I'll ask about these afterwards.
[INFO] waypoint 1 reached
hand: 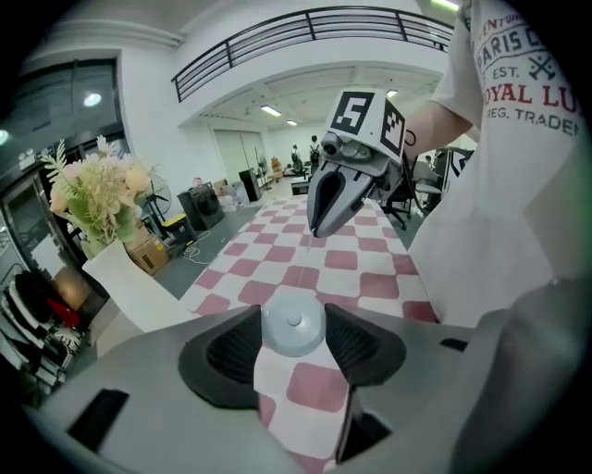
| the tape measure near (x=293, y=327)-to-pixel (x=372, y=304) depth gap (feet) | 0.5 |
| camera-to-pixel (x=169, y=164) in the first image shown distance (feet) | 7.0 |
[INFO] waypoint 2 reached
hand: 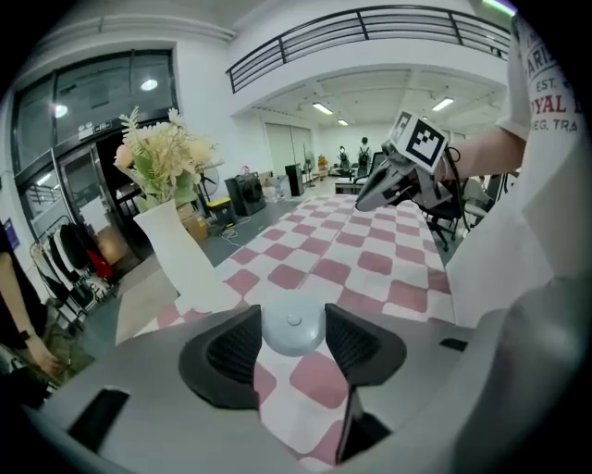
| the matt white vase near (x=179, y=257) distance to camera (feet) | 0.7 |
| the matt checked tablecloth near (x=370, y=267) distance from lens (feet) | 1.0 |
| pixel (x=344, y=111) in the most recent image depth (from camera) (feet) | 11.8 |
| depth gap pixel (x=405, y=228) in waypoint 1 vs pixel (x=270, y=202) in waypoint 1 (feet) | 2.6 |
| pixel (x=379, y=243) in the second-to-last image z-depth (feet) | 1.2 |
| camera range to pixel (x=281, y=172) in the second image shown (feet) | 14.8 |
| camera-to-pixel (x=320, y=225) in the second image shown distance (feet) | 1.7 |
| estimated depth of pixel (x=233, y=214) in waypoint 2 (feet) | 8.1 |
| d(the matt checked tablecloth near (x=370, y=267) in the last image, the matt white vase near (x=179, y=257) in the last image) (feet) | 1.3 |
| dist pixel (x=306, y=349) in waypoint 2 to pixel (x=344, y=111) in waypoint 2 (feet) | 19.3 |
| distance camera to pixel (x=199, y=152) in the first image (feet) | 9.1 |
